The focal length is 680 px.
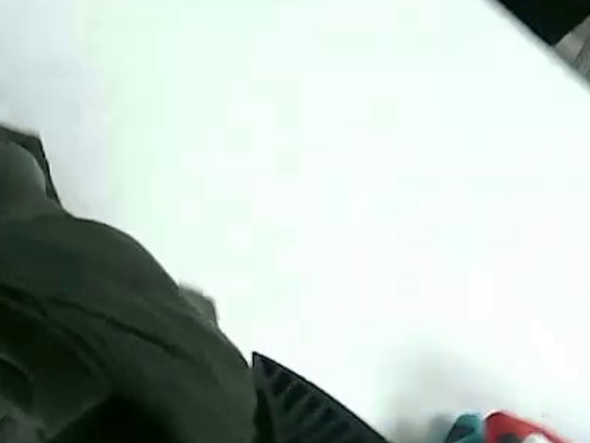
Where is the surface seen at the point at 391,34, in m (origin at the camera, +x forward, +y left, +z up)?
(0.344, -0.047, 0.091)

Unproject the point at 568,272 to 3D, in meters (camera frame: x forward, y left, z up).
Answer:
(0.335, -0.131, -0.025)

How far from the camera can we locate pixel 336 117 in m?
0.323

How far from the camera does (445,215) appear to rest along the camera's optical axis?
0.325 m

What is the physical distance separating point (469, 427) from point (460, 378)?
1.11 inches

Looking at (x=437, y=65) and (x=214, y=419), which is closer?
(x=214, y=419)

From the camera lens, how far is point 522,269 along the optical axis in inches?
12.91

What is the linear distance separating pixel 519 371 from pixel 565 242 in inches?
2.75

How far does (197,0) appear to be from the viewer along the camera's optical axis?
1.046 ft

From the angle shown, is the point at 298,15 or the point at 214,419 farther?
the point at 298,15

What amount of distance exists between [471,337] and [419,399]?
0.128 feet

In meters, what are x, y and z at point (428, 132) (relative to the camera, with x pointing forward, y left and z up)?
(0.335, -0.064, 0.042)

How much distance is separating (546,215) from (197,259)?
0.572 ft

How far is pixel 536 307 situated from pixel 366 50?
14.6 cm

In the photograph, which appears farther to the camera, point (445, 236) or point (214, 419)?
point (445, 236)

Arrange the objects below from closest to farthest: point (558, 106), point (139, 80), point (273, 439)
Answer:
point (273, 439), point (139, 80), point (558, 106)

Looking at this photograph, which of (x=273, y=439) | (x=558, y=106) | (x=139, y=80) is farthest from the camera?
(x=558, y=106)

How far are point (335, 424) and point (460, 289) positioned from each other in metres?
0.217

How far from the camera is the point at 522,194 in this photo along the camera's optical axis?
34.0 centimetres

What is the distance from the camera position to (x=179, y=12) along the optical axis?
0.315 meters

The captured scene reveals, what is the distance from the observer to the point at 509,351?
1.030 ft

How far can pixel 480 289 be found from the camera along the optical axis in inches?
12.55

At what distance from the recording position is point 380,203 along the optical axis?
317 millimetres
